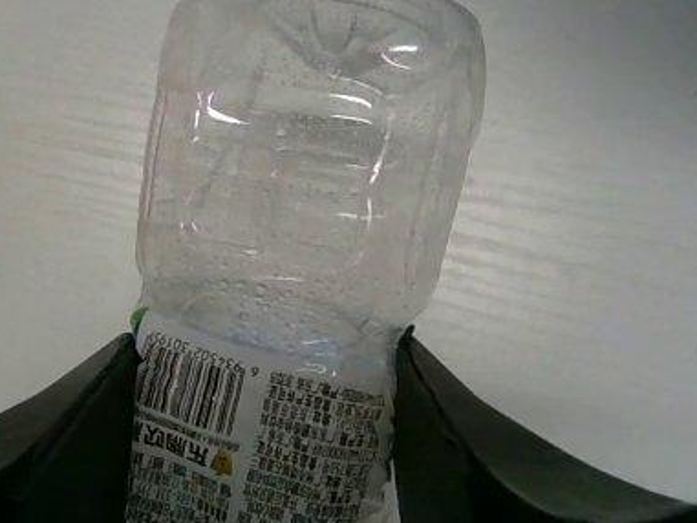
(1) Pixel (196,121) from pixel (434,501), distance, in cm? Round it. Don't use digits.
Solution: Ten centimetres.
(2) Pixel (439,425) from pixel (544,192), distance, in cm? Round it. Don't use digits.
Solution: Fourteen centimetres.
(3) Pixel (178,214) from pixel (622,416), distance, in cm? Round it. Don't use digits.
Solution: Fifteen centimetres.
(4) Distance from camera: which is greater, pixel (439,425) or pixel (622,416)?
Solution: Pixel (622,416).
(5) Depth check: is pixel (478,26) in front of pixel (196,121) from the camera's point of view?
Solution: No.
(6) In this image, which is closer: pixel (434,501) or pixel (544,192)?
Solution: Pixel (434,501).
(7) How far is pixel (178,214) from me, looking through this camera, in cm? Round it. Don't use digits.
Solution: Sixteen centimetres.
